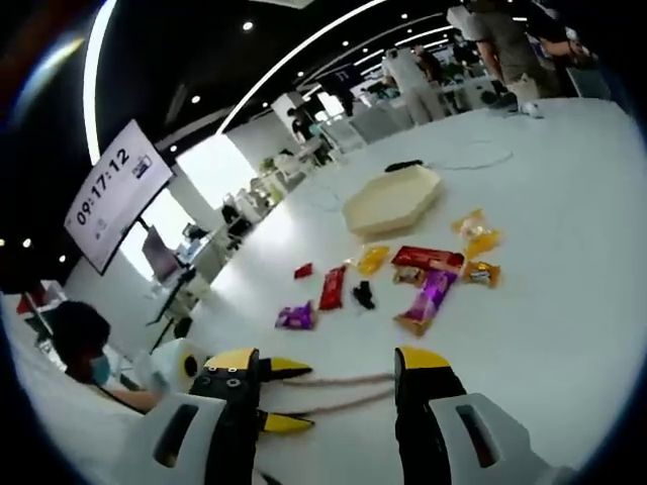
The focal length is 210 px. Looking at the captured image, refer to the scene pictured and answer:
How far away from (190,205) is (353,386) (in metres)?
5.24

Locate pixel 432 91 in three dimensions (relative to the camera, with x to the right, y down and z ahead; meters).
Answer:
(1.081, -1.642, 1.563)

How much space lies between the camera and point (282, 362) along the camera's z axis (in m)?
0.23

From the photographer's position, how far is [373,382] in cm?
18.0

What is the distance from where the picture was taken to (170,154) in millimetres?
3697

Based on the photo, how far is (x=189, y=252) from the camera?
2190 millimetres

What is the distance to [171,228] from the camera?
3.76m

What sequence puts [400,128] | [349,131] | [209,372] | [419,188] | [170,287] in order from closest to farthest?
[209,372] < [419,188] < [170,287] < [400,128] < [349,131]

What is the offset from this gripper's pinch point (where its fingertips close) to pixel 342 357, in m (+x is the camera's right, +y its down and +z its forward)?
(0.005, 0.069, 0.097)

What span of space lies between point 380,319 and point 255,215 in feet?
15.72

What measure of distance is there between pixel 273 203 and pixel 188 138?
2922 millimetres

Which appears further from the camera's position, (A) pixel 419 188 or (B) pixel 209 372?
(A) pixel 419 188

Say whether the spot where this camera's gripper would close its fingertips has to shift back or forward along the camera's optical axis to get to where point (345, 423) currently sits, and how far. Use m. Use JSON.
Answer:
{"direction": "forward", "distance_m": 0.029}

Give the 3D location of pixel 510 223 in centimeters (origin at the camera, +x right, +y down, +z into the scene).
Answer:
(24.4, -3.5, 20.7)

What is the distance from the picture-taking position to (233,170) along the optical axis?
16.160ft

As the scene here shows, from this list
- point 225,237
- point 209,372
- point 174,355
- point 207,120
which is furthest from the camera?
point 207,120

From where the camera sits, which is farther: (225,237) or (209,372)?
(225,237)

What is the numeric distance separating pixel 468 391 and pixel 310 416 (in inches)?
6.33

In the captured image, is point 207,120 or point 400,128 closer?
point 400,128

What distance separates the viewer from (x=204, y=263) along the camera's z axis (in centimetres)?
205.1

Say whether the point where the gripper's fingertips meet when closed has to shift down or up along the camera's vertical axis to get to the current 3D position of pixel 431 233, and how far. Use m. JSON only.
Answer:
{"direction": "up", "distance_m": 0.079}

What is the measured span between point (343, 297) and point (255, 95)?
606.2 centimetres

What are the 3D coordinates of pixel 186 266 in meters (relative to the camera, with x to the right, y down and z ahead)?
(-0.620, 0.072, 0.793)

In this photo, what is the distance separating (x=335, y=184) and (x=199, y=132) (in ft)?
17.91

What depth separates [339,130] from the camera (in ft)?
6.93

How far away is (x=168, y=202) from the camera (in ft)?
12.24

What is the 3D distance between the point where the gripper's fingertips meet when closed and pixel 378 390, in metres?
0.10
